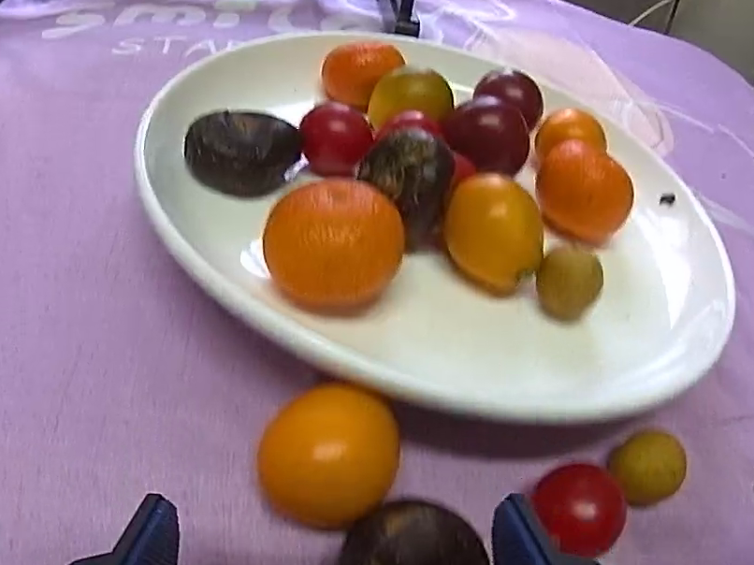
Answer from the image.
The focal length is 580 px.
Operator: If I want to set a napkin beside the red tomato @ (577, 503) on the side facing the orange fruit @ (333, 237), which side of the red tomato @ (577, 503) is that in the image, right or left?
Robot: left
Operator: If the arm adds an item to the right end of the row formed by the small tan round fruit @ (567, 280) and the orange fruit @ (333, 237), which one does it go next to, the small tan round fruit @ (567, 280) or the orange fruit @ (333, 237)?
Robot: the small tan round fruit
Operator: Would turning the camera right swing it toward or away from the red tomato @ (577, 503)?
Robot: toward
